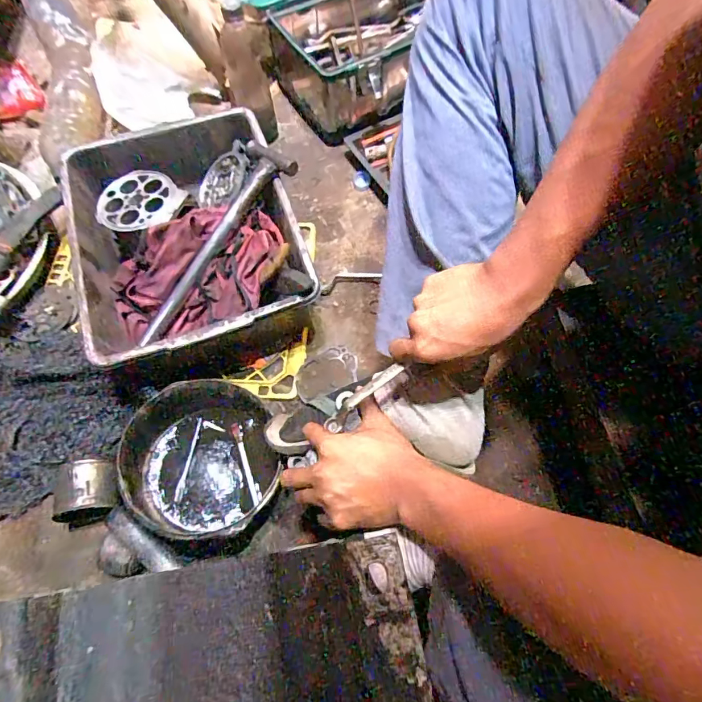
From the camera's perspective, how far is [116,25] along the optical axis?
85.8 cm

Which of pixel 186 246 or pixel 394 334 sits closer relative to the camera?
pixel 394 334

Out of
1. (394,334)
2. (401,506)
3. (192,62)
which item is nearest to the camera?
(401,506)

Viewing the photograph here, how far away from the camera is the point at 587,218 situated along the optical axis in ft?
1.080

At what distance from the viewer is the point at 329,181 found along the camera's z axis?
83.3cm

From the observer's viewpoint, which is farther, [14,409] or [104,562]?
[14,409]

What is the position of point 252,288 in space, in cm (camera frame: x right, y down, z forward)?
(-13.1, -8.3, 60.2)

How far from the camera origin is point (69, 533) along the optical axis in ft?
1.904

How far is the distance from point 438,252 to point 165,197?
1.409 ft

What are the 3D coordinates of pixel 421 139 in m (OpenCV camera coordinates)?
(0.072, -0.216, 0.461)

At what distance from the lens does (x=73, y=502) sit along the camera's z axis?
534 millimetres

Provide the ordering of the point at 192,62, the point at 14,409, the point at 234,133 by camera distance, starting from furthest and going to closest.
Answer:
the point at 192,62, the point at 234,133, the point at 14,409

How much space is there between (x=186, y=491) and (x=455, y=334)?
0.414 metres

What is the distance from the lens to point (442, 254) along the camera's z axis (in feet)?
1.525

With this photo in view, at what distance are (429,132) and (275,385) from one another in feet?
1.299

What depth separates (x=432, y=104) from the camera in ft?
1.457

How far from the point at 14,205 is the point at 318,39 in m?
0.627

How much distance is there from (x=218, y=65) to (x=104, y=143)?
0.956 ft

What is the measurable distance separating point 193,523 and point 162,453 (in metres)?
0.102

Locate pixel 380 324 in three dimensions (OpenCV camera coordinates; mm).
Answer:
(35, -31, 536)

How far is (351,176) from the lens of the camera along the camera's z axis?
837mm

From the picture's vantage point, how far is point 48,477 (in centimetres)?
61.1

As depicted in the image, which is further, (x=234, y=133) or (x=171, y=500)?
(x=234, y=133)
